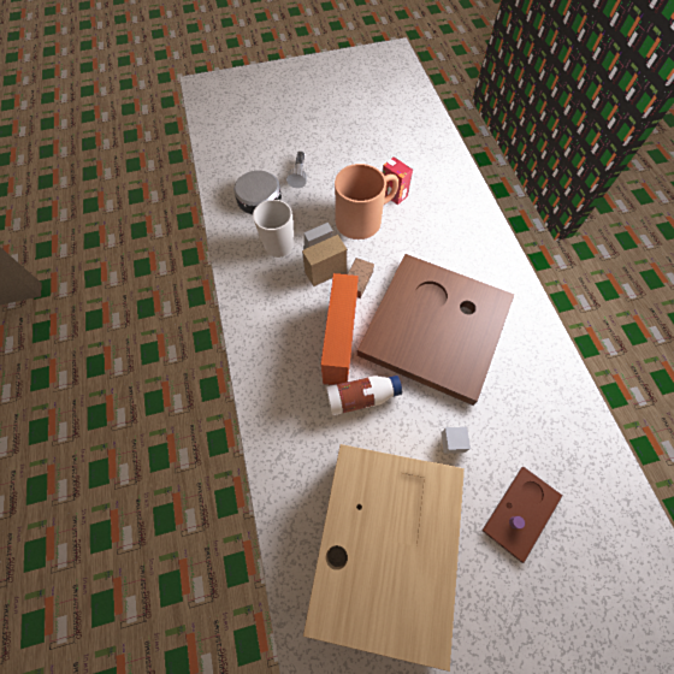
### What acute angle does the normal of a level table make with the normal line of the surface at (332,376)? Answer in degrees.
90 deg.

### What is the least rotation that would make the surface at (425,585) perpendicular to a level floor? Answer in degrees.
90 deg.

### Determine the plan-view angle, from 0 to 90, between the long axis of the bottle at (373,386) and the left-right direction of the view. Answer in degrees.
13 deg.

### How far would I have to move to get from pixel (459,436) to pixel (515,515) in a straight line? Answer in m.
0.12 metres.

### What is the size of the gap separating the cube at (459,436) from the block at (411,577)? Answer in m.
0.03 metres.

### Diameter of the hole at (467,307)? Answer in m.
0.03 metres.

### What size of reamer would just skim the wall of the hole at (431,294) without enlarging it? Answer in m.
0.05 metres.

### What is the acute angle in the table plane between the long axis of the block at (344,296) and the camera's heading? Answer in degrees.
7 deg.

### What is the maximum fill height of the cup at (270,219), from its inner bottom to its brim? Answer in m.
0.08 metres.

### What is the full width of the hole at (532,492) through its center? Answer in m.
0.03 metres.

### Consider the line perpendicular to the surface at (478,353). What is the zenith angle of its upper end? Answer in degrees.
0 deg.

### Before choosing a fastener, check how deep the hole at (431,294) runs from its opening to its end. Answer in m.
0.01 metres.

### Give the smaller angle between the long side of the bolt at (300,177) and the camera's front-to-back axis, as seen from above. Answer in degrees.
6 deg.

